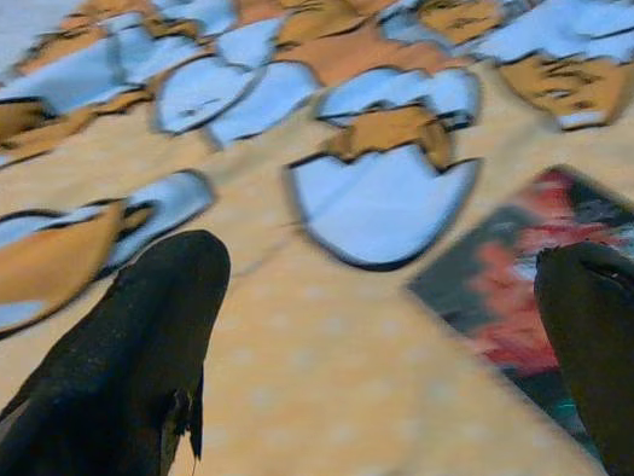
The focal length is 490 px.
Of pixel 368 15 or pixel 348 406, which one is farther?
pixel 368 15

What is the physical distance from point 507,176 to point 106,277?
27.3cm

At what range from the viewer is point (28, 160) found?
43.1 centimetres

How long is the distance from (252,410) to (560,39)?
0.451 metres

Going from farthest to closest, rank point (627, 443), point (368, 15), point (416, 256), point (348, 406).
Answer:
1. point (368, 15)
2. point (416, 256)
3. point (348, 406)
4. point (627, 443)

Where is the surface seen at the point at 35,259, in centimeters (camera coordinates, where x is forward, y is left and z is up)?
(33.2, 18.4, -1.4)

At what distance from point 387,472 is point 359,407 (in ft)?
0.106

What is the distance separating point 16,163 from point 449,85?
37.8cm

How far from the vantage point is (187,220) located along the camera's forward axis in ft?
1.123

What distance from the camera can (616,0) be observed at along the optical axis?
1.699 feet

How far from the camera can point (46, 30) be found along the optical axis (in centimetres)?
69.7

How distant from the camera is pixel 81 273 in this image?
0.320 m

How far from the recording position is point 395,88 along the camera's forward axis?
0.431m

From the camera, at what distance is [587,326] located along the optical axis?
8.1cm

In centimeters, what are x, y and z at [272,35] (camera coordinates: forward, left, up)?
(55.4, 5.0, 23.0)

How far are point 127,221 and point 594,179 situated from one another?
0.316 meters

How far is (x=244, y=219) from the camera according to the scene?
1.113 feet

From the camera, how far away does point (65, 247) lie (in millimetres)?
333

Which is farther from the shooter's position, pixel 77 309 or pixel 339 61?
pixel 339 61

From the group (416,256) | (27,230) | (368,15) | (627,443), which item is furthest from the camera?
(368,15)

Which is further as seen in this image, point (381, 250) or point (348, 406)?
point (381, 250)

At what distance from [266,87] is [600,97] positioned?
294 mm

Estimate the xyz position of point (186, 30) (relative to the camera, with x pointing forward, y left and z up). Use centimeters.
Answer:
(59.2, 15.7, 25.0)
